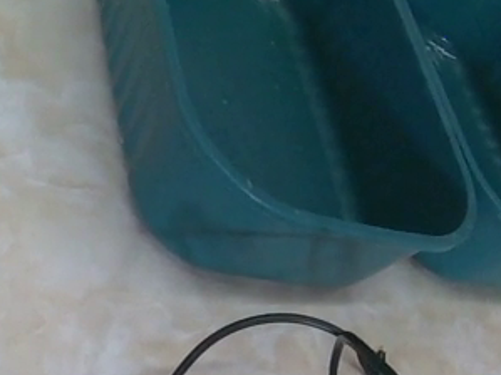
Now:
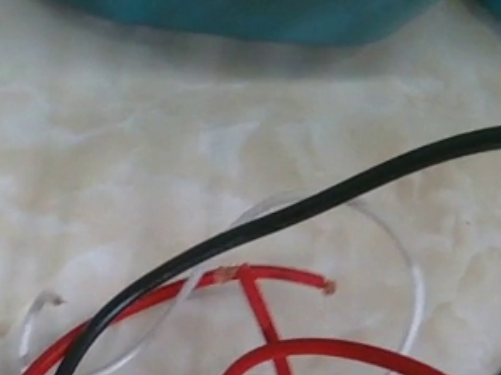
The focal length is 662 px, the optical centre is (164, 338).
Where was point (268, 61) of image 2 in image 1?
[289, 292]
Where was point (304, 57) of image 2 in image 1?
[309, 291]
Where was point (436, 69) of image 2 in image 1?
[388, 298]
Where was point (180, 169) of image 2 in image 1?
[241, 356]
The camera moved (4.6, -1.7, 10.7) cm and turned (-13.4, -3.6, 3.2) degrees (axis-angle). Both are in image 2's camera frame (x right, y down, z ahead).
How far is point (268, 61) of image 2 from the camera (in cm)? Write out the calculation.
Same point in image 1: (289, 292)
Lens distortion: small
With the camera's turn undone = (289, 292) rotated by (13.4, 3.6, -3.2) degrees = (332, 120)
Disparity in x = 332 - 268 = 64 px
Pixels from centre = 332 - 164 = 168 px
Depth = (focal length × move right - pixels from centre × move ahead) / disparity = (662 × 4.6 - 168 × 10.7) / 64 = (3045.2 - 1797.6) / 64 = 1247.6 / 64 = 19.5 cm
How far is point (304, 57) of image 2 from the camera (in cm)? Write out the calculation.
Same point in image 1: (309, 291)
Lens distortion: small
With the camera's turn undone = (309, 291) rotated by (13.4, 3.6, -3.2) degrees = (354, 118)
Disparity in y = 118 - 57 = 61 px
Pixels from centre = 118 - 338 = -220 px
Depth = (focal length × move down - pixels from centre × move ahead) / disparity = (662 × (-1.7) - (-220) × 10.7) / 61 = (-1125.4 - (-2354)) / 61 = 1228.6 / 61 = 20.1 cm
